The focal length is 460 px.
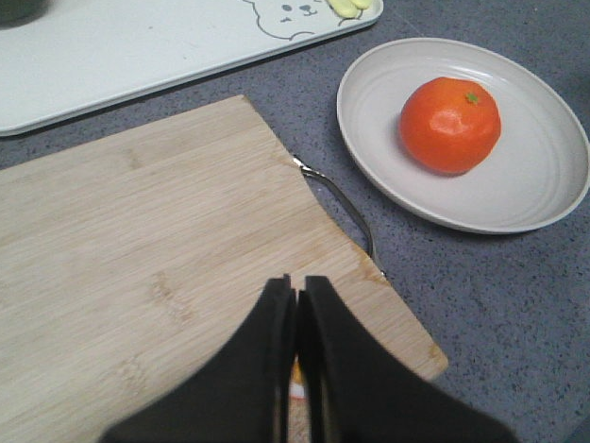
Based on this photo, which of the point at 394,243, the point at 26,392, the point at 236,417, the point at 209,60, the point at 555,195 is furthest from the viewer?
the point at 209,60

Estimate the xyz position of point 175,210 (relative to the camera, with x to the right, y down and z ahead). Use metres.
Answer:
(-0.075, -0.007, 0.291)

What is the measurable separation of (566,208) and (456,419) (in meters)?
0.316

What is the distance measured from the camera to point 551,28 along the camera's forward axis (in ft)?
1.601

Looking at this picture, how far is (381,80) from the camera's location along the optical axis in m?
0.399

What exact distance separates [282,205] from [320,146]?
0.257ft

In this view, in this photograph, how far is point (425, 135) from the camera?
326 millimetres

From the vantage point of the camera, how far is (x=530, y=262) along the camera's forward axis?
0.326 metres

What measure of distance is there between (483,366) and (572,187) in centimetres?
16.3

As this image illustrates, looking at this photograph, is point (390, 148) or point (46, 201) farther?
point (390, 148)

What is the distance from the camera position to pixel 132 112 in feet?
1.150

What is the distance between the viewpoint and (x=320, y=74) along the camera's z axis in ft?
1.326

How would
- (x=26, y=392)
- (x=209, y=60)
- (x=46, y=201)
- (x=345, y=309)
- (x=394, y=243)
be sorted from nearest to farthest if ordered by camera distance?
(x=345, y=309) < (x=26, y=392) < (x=46, y=201) < (x=394, y=243) < (x=209, y=60)

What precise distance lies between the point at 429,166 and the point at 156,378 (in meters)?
0.232

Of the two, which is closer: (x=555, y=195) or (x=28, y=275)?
(x=28, y=275)

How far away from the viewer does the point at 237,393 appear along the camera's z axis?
7.0 centimetres

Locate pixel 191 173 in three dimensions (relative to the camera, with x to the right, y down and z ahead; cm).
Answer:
(-6.9, -3.2, 30.8)

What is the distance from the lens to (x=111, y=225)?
0.920 ft

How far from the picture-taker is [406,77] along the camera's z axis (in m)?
0.409

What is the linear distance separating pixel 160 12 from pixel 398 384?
42.4cm

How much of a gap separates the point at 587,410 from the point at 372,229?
163 mm

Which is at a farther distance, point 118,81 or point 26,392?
point 118,81

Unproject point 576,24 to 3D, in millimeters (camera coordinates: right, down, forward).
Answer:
(308, -216, 499)
